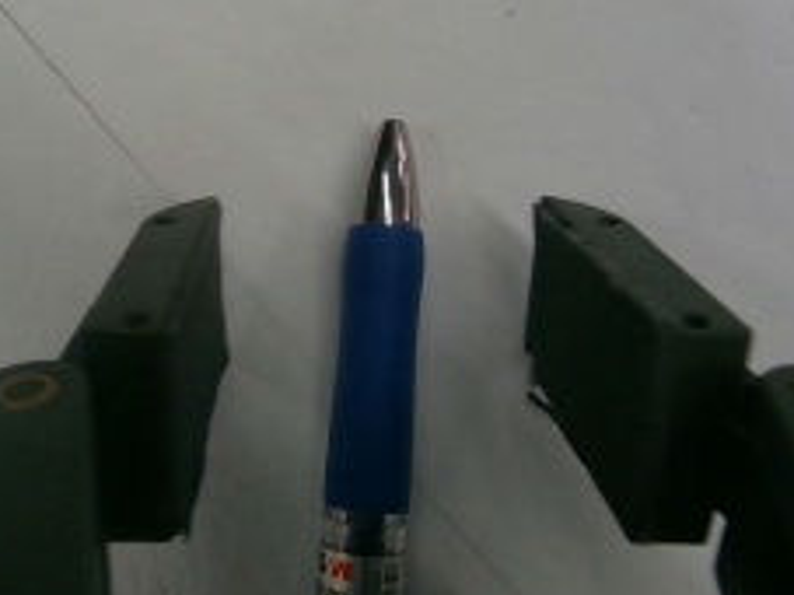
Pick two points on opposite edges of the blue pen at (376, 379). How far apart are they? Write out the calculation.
Actual size ≈ 1.1 cm
Edge pixels: (336, 376), (413, 382)
Apparent size = √((413 − 336)² + (382 − 376)²) = 77 px
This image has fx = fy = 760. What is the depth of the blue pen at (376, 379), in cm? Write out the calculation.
Distance = focal length × actual size / apparent size = 760 × 1.1 / 77 = 10.9 cm
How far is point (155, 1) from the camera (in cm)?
12.4
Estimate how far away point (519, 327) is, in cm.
11.4
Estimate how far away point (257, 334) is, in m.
0.115
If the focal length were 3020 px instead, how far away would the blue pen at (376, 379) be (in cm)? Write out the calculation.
Distance = focal length × actual size / apparent size = 3020 × 1.1 / 77 = 43.1 cm
